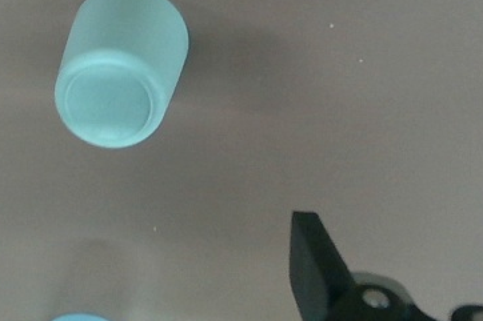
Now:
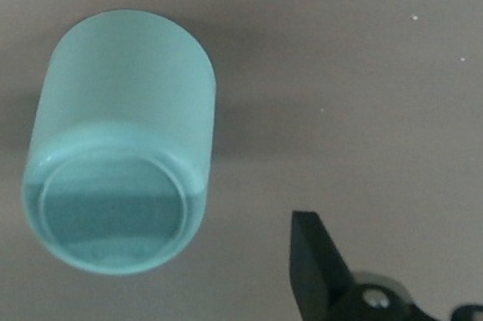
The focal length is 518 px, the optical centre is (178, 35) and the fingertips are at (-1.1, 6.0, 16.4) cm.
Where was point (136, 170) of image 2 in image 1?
[127, 83]
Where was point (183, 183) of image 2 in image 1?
[153, 95]
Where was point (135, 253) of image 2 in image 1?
[117, 135]
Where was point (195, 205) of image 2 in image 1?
[158, 109]
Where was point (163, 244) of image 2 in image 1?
[136, 131]
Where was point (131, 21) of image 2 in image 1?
out of view
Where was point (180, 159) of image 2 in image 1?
[155, 81]
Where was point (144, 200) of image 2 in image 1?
[129, 102]
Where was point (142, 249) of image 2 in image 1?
[122, 133]
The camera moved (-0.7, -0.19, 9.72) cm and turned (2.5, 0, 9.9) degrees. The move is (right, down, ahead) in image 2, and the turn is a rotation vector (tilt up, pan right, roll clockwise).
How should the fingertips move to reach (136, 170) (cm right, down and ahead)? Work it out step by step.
Match in image 1: (127, 83)
Lens distortion: small
Corrected for the turn = (127, 83) rotated by (-2.5, 0, -9.9) degrees = (138, 114)
Disparity in y = 114 - 170 = -56 px
Pixels from centre = 114 - 35 = 79 px
Depth = (focal length × move down - pixels from centre × move ahead) / disparity = (518 × (-0.19) - 79 × 9.72) / (-56) = (-98.42 - 767.88) / (-56) = -866.3 / (-56) = 15.5 cm
Right of the camera = (x - centre x) × depth / focal length = (136 - 178) × 15.5 / 518 = -1.3 cm
Down from the camera = (y - centre y) × depth / focal length = (170 - 35) × 15.5 / 518 = 4.0 cm
From the fingertips = (right, down, depth) - fingertips = (-1.3, 4.0, 15.5) - (-1.1, 6.0, 16.4) = (-0.2, -2.0, -0.9) cm
If I closed now, would that point be between the fingertips? no
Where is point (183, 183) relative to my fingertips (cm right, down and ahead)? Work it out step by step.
Match in image 1: (153, 95)
Lens distortion: small
Corrected for the turn = (153, 95) rotated by (-2.5, 0, -9.9) degrees = (166, 121)
Disparity in y = 121 - 183 = -62 px
Pixels from centre = 121 - 35 = 86 px
Depth = (focal length × move down - pixels from centre × move ahead) / disparity = (518 × (-0.19) - 86 × 9.72) / (-62) = (-98.42 - 835.92) / (-62) = -934.34 / (-62) = 15.1 cm
Right of the camera = (x - centre x) × depth / focal length = (183 - 178) × 15.1 / 518 = 0.1 cm
Down from the camera = (y - centre y) × depth / focal length = (183 - 35) × 15.1 / 518 = 4.3 cm
From the fingertips = (right, down, depth) - fingertips = (0.1, 4.3, 15.1) - (-1.1, 6.0, 16.4) = (1.2, -1.7, -1.3) cm
If I closed now, would that point be between the fingertips? maybe
